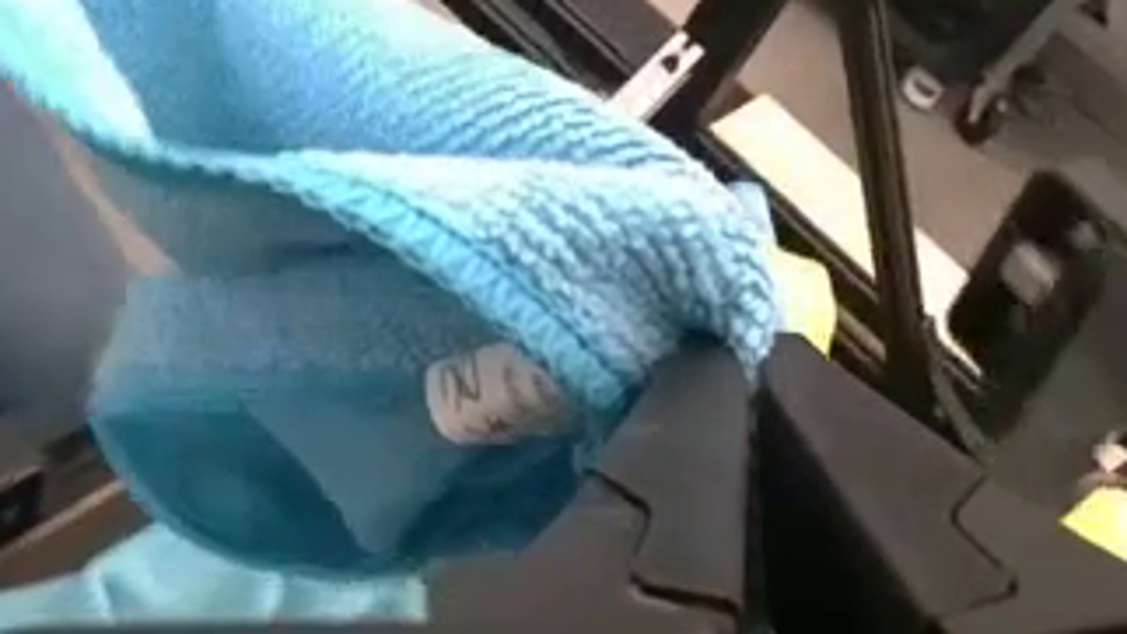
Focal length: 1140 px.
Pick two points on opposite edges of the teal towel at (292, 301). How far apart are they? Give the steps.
True span ≈ 6.9 cm
Edges: (179, 529), (434, 19)
Apparent span = √((434 - 179)² + (529 - 19)²) = 570 px
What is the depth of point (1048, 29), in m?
2.65
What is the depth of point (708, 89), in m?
0.67
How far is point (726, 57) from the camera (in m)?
0.66
